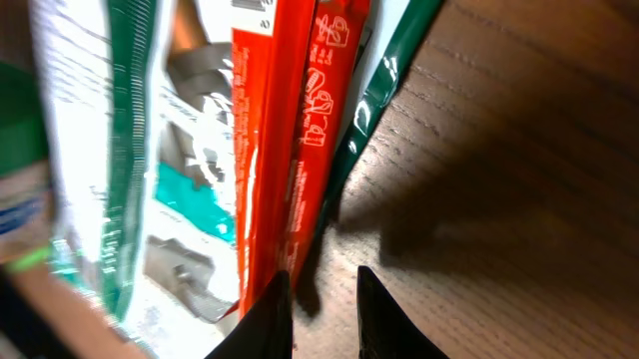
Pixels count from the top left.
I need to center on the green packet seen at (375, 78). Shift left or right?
Hmm, right.
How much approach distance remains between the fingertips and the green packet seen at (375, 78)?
Roughly 0.006 meters.
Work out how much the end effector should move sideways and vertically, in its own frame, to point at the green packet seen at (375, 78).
It's 0.014 meters right and 0.061 meters up in the gripper's frame.
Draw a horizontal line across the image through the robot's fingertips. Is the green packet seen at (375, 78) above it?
Yes.
